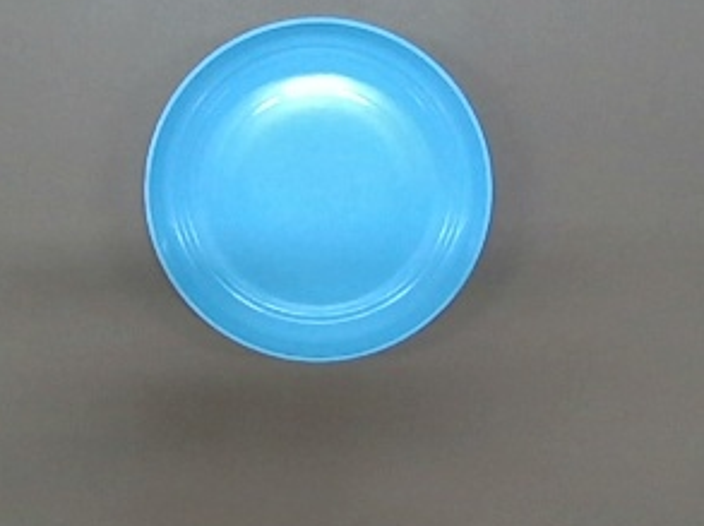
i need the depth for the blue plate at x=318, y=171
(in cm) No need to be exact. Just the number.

55

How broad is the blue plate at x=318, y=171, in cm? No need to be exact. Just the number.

20

